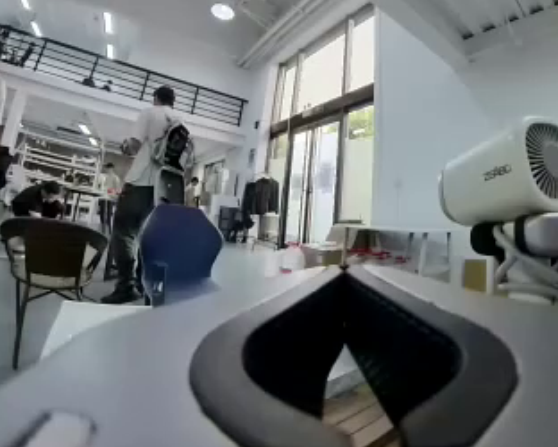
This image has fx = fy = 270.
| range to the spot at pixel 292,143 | 17 feet |
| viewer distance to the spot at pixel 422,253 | 6 feet |
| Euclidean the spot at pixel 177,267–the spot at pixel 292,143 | 14 feet |
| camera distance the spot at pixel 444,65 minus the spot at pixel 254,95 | -13 feet |
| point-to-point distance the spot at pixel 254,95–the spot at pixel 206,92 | 4 feet |
